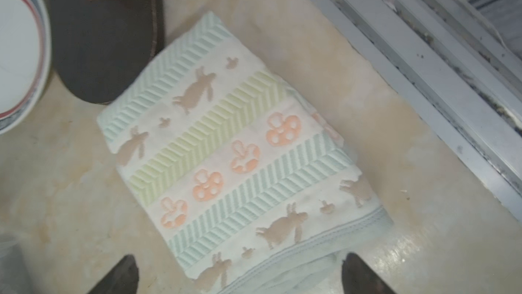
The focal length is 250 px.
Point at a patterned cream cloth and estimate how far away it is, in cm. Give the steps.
Pixel: (241, 175)
Endpoints: (160, 53), (316, 283)
Size in pixels = √((316 - 160)² + (283 - 53)²) = 278 px
Actual size ≈ 22.3 cm
Distance = focal length × actual size / size in pixels = 250 × 22.3 / 278 = 20.1 cm
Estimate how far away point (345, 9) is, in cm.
21.1
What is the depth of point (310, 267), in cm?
19.2
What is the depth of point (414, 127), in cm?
19.7
